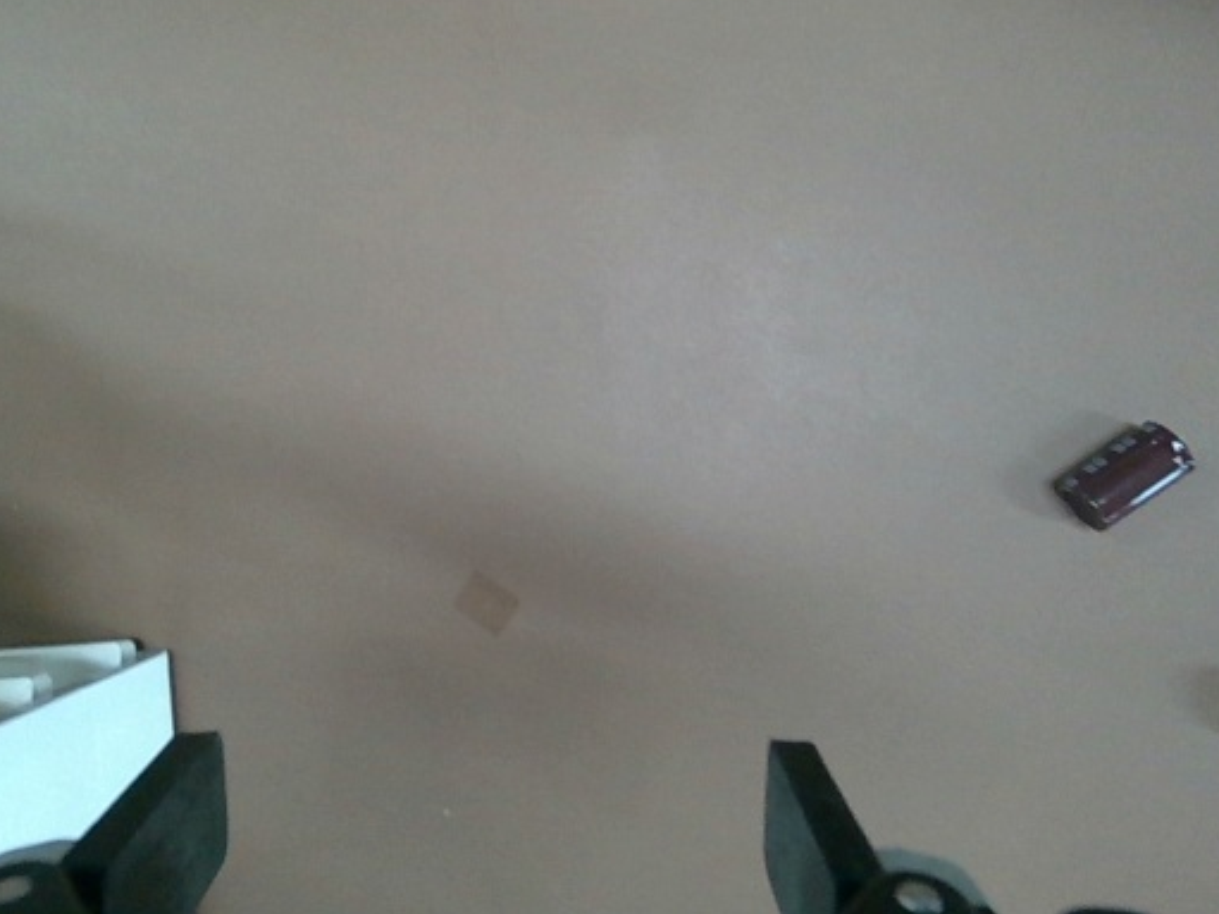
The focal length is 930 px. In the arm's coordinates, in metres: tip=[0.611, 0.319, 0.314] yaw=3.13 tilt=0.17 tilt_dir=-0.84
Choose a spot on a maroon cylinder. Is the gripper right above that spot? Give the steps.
Maroon cylinder: at (1134, 466)
Spot straight below the gripper: (608, 542)
Offset right in the image ≈ 0.249 m
Offset up in the image ≈ 0.038 m
Image right, in the arm's axes = (cos(yaw), sin(yaw)) = (cos(3.13), sin(3.13)) = (-1.000, 0.012)
Image up, in the arm's axes = (-sin(yaw), cos(yaw)) = (-0.012, -1.000)
Move = offset right · image right + offset up · image up = 0.249 · (-1.000, 0.012) + 0.038 · (-0.012, -1.000) = (-0.249, -0.035) m
Target = tip + move = (0.611, 0.319) + (-0.249, -0.035) = (0.362, 0.284) m
Distance to move = √((-0.249)² + (-0.035)²) = 0.251 m
Lined up (within 0.02 m)? 0.251 ≥ 0.02, so no
